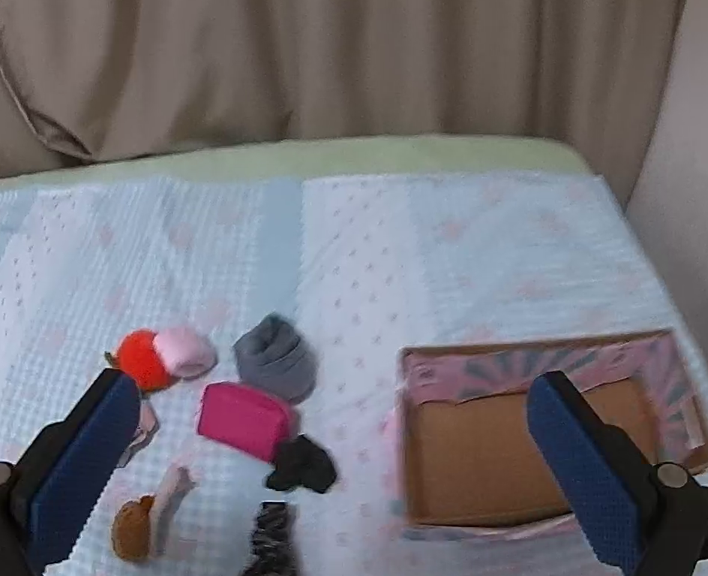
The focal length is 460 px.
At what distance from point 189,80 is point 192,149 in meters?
0.158

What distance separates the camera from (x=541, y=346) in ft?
1.486

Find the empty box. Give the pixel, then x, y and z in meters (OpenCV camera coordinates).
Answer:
[478,468], at (0.134, 0.196, 0.457)

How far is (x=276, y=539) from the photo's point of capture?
0.403 metres

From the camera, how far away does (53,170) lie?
863 millimetres

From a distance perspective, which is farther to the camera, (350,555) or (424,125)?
(424,125)

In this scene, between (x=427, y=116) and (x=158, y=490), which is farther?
(x=427, y=116)

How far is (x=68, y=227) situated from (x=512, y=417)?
2.565ft

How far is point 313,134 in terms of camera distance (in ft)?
3.028

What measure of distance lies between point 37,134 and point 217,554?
2.890 ft

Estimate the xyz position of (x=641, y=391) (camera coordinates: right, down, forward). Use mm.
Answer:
(361, 139, 488)

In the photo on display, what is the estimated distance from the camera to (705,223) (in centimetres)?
67.1

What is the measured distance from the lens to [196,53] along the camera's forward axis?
0.735 m

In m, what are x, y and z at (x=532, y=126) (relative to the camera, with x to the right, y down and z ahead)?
(0.411, -0.355, 0.943)

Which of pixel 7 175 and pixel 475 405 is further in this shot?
pixel 7 175

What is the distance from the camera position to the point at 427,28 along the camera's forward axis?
749mm

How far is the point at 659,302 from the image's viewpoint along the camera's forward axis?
58.7 centimetres

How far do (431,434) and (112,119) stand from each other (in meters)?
0.840
